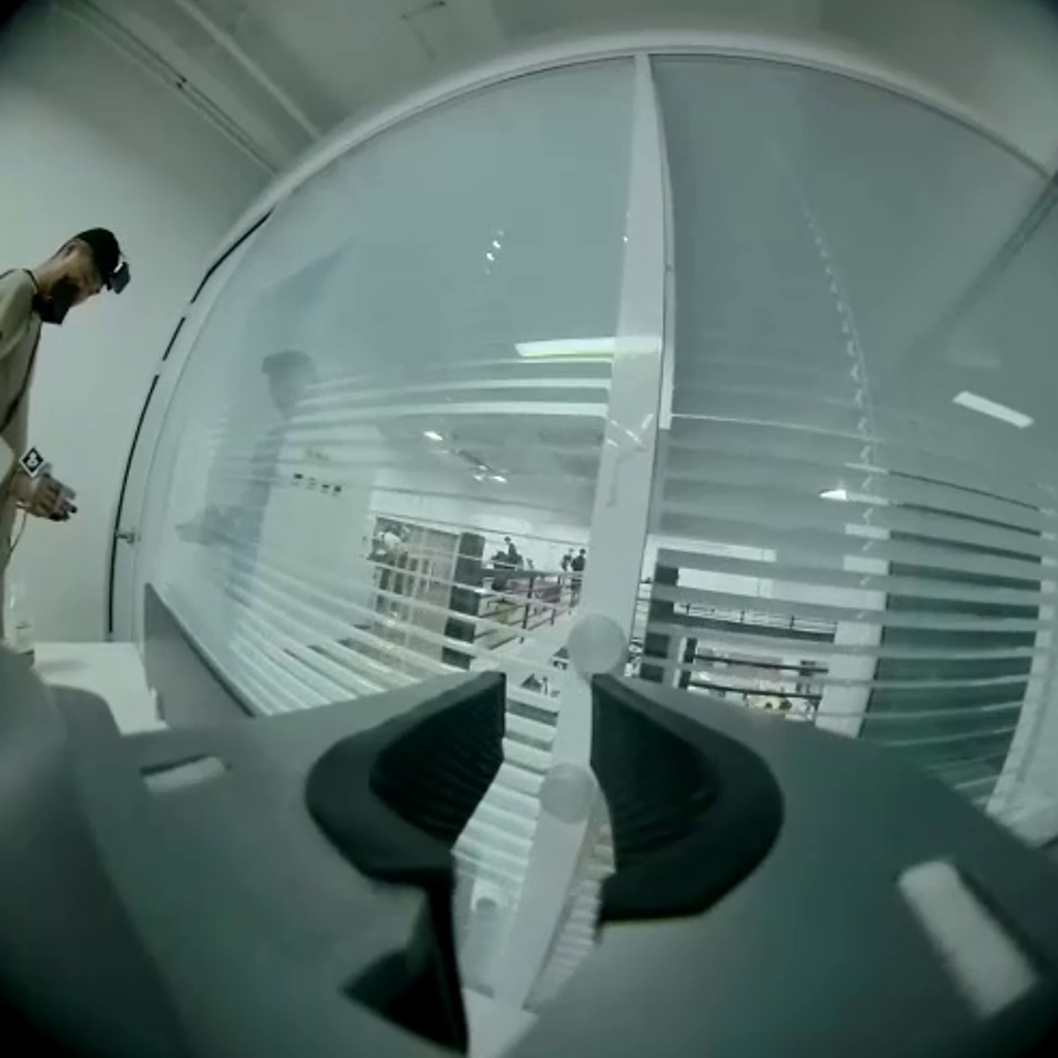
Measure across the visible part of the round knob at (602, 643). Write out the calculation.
Physical span ≈ 3.2 cm
Edges: (570, 655), (625, 635)
Span in the image = √((625 - 570)² + (655 - 635)²) = 59 px
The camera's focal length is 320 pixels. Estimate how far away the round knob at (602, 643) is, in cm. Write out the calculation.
Depth = focal length × physical span / span in the image = 320 × 3.2 / 59 = 17.4 cm
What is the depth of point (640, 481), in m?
0.180
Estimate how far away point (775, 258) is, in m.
0.181
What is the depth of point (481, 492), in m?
0.242
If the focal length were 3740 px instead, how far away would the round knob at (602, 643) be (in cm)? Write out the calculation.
Depth = focal length × physical span / span in the image = 3740 × 3.2 / 59 = 202.8 cm
